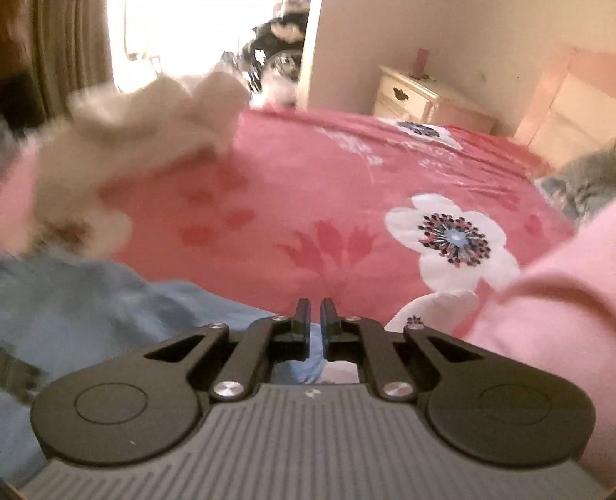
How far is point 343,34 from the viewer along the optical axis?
1.15 meters

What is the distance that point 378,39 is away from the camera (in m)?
1.16

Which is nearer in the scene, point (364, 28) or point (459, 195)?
point (459, 195)

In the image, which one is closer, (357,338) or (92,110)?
(357,338)

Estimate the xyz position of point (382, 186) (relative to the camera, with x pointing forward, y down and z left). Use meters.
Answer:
(0.539, -0.134, -0.133)

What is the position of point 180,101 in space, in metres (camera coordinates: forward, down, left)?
(0.374, -0.244, 0.212)

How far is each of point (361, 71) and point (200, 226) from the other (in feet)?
4.47

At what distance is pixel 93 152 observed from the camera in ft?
1.06

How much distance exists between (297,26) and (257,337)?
194.4 centimetres

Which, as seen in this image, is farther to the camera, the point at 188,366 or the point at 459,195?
the point at 459,195

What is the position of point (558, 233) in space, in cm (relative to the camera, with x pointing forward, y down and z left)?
(52.2, -5.3, -61.1)

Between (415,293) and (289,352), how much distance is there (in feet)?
0.96

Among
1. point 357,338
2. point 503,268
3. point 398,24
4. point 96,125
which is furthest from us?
point 398,24

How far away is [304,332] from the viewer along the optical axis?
0.314 feet

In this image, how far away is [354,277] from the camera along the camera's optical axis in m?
0.36

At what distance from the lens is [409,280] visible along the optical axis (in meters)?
0.36

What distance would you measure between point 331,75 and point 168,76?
3.946 feet

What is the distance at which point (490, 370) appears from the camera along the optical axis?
61mm

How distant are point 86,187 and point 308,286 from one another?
0.37m

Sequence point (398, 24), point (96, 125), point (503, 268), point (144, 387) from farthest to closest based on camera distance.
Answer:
1. point (398, 24)
2. point (503, 268)
3. point (96, 125)
4. point (144, 387)

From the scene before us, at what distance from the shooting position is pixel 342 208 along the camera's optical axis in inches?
18.36

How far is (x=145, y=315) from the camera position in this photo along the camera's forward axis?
256 millimetres

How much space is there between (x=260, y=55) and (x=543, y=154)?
172.4 centimetres
